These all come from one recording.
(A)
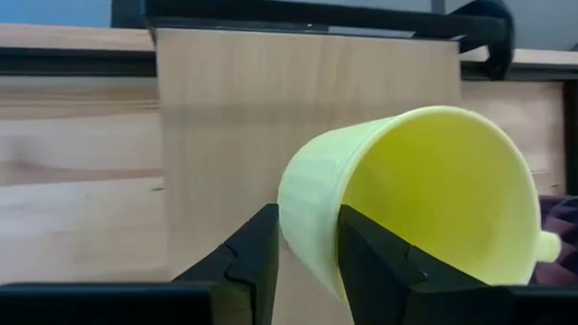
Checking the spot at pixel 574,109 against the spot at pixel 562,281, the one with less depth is the spot at pixel 562,281.
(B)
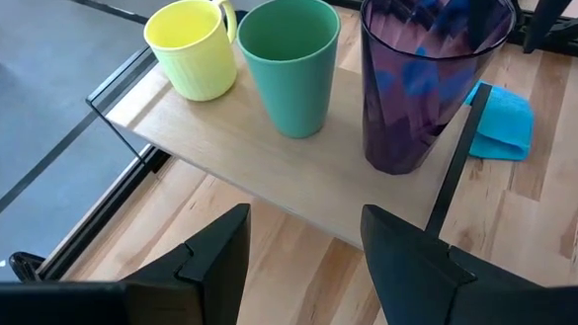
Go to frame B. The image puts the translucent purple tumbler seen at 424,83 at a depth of 204 millimetres.
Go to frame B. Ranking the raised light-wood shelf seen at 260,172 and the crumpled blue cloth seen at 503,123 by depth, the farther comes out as the crumpled blue cloth.
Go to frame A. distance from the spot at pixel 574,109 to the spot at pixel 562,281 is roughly 297 millimetres
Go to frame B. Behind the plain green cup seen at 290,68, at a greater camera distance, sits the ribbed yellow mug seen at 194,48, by 77 millimetres.
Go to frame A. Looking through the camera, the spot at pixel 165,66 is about 173 millimetres away.
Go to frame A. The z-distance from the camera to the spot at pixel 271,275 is 79 millimetres.
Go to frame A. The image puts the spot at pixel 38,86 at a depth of 281 millimetres.
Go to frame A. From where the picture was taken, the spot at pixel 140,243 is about 304 millimetres away.
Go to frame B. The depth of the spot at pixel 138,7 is 2431 millimetres.
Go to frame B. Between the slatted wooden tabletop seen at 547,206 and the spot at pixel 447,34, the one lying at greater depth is the slatted wooden tabletop seen at 547,206.
